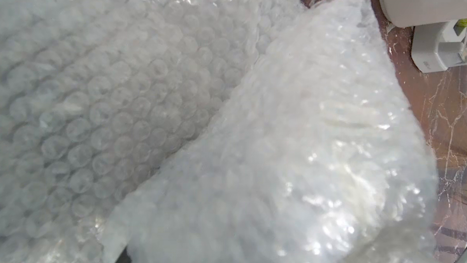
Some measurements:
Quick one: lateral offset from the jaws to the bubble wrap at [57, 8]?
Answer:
Probably 5.9 centimetres left.
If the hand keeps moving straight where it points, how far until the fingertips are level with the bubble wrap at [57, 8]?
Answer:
About 4.9 centimetres, forward only.
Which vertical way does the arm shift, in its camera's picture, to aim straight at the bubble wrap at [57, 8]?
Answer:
That's a move up.
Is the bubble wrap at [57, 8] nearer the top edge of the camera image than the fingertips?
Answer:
Yes.
